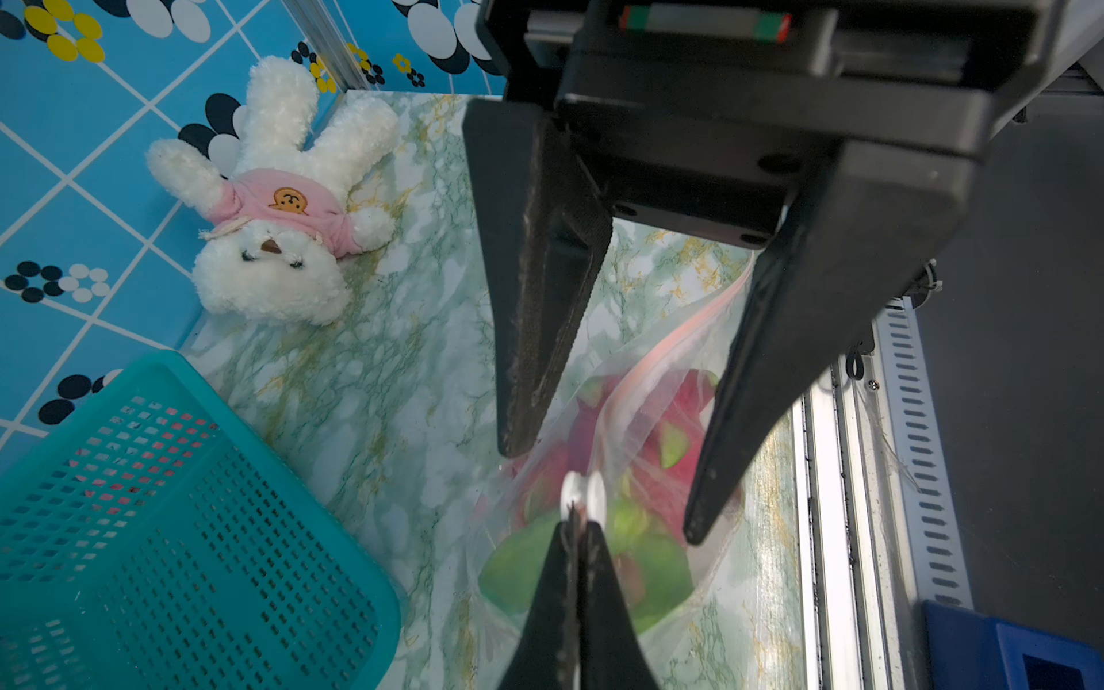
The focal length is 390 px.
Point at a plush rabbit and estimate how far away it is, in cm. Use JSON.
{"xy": [266, 271], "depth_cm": 40.7}
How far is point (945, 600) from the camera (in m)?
0.311
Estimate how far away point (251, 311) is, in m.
0.409
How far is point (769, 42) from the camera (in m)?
0.066
